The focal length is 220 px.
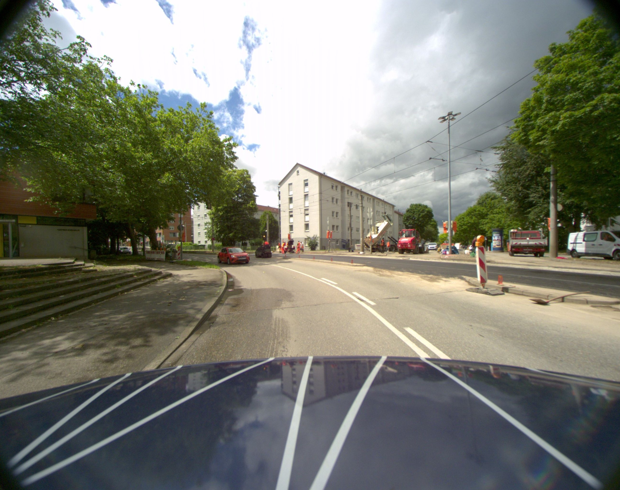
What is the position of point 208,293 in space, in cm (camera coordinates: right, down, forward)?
(-350, 156, 743)

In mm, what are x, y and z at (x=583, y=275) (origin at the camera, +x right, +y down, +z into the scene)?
(10727, 1103, 8569)

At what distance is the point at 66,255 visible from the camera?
18773mm

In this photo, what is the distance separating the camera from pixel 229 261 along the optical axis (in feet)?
58.9

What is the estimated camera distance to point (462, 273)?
992cm

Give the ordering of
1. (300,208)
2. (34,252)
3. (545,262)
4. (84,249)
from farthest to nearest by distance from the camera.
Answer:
(300,208) → (84,249) → (34,252) → (545,262)

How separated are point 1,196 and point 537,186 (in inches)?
2130

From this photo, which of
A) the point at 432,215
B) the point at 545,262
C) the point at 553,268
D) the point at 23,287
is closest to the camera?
the point at 23,287

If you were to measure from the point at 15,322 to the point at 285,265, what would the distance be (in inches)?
513

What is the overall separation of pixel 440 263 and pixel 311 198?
29.4m

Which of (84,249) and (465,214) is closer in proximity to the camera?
(84,249)

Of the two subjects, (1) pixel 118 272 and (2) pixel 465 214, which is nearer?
(1) pixel 118 272

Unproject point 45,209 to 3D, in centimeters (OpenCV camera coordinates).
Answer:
(-2135, -306, 1750)

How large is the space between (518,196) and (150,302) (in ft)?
140

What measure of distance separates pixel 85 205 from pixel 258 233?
3109 cm

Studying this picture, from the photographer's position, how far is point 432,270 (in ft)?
36.5

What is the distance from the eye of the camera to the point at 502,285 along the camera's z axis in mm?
6931

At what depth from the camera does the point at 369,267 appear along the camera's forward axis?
12921 millimetres

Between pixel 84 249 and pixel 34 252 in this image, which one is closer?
pixel 34 252

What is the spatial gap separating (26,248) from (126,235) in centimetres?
1789

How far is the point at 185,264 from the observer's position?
1755 cm

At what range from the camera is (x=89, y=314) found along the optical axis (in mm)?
5071

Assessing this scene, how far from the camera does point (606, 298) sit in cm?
544
